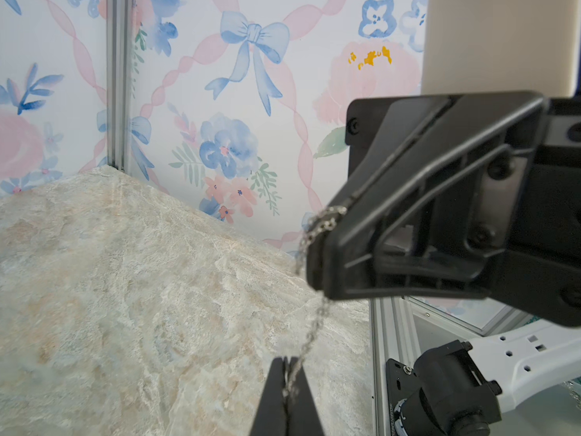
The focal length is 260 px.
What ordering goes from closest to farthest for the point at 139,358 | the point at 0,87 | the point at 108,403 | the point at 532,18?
the point at 532,18, the point at 108,403, the point at 139,358, the point at 0,87

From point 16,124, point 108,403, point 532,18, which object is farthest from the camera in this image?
point 16,124

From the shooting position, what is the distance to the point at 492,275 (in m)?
0.099

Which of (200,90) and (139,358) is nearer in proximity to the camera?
(139,358)

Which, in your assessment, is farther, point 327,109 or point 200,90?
point 200,90

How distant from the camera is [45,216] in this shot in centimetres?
45.1

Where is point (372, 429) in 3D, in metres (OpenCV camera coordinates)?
(0.114, 0.273, 0.363)

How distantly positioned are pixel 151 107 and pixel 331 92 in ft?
1.366

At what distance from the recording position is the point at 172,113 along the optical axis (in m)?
0.603

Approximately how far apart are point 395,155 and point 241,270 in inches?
18.46

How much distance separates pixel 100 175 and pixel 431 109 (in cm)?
69.7

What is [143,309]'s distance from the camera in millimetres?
382

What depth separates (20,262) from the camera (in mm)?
373

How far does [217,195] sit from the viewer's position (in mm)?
661

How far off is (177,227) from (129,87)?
334 mm

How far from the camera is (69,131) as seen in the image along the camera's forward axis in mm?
541

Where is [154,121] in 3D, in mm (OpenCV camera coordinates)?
(-326, -216, 623)

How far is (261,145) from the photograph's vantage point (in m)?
0.581

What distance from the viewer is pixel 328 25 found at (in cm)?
46.4

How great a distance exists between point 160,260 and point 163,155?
0.991 ft

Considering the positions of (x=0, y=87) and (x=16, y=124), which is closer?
(x=0, y=87)

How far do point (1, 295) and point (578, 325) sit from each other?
20.82 inches

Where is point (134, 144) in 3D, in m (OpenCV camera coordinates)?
(-0.398, -0.175, 0.662)
